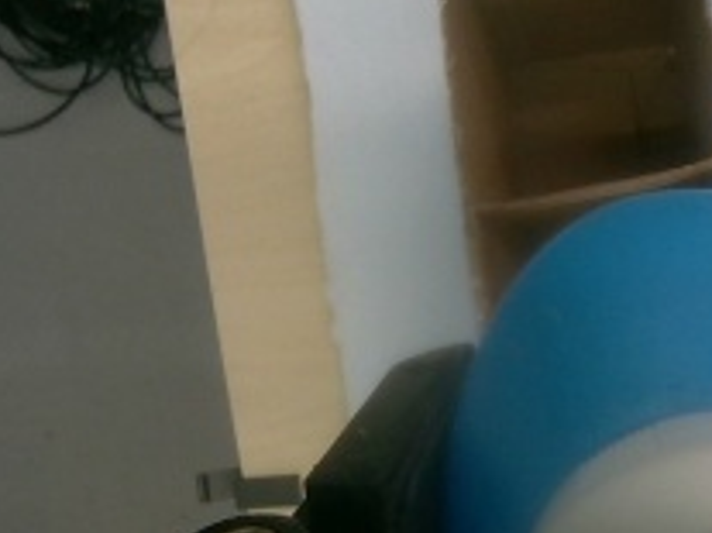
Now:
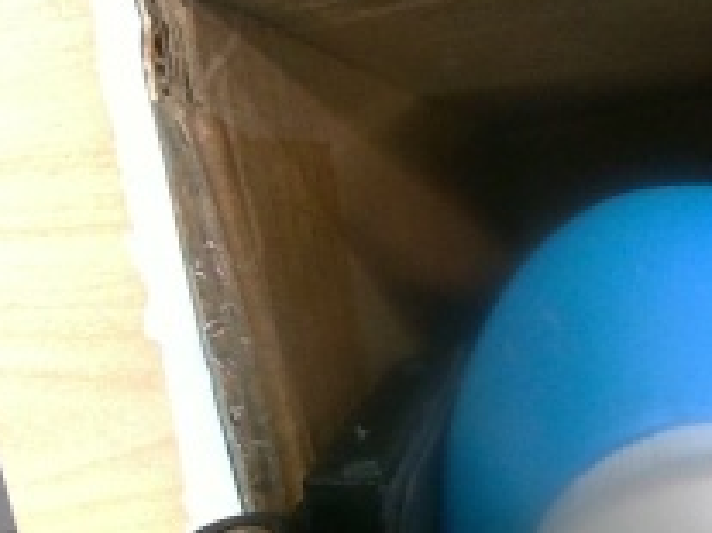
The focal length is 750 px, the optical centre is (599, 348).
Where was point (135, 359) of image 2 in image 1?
[322, 355]
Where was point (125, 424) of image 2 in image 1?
[313, 393]
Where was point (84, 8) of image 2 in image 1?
[306, 164]
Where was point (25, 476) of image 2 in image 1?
[250, 426]
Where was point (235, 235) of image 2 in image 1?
[479, 273]
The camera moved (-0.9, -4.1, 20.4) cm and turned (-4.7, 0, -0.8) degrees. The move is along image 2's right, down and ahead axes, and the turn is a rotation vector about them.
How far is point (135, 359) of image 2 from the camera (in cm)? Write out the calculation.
Same point in image 1: (322, 355)
Lens distortion: small
Corrected for the turn = (322, 355) rotated by (4.7, 0, 0.8) degrees = (322, 289)
Shift in x = 322 - 135 = 187 px
Pixels from centre = 322 - 599 = -277 px
Depth = (focal length * move right - pixels from centre * move ahead) / shift = (750 * (-0.9) - (-277) * 20.4) / 187 = (-675 - (-5650.8)) / 187 = 4975.8 / 187 = 26.6 cm
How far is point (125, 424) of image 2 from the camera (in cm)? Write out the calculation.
Same point in image 1: (313, 393)
Lens distortion: small
Corrected for the turn = (313, 393) rotated by (4.7, 0, 0.8) degrees = (313, 327)
Shift in x = 313 - 125 = 188 px
Pixels from centre = 313 - 599 = -286 px
Depth = (focal length * move right - pixels from centre * move ahead) / shift = (750 * (-0.9) - (-286) * 20.4) / 188 = (-675 - (-5834.4)) / 188 = 5159.4 / 188 = 27.4 cm
